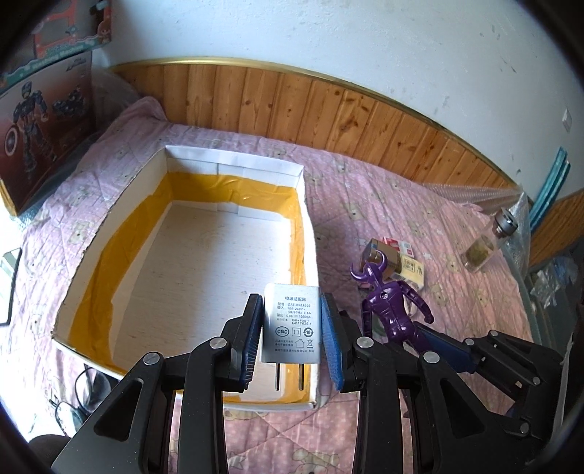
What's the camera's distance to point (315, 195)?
487 mm.
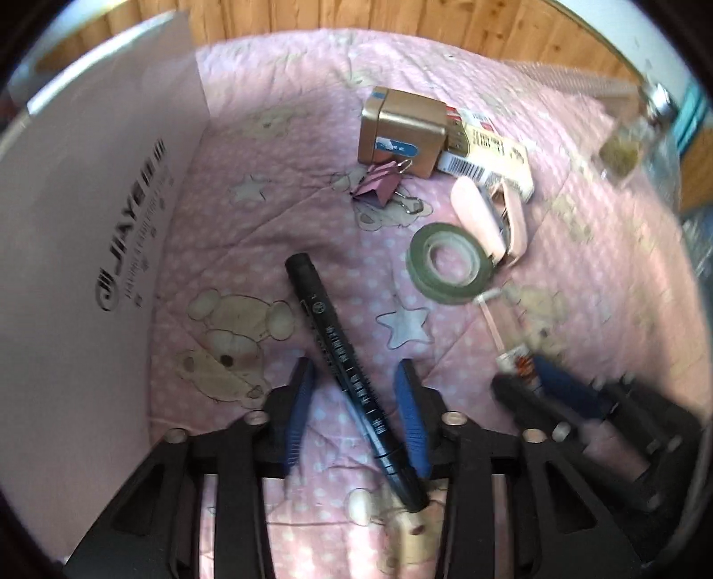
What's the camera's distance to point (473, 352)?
132 mm.
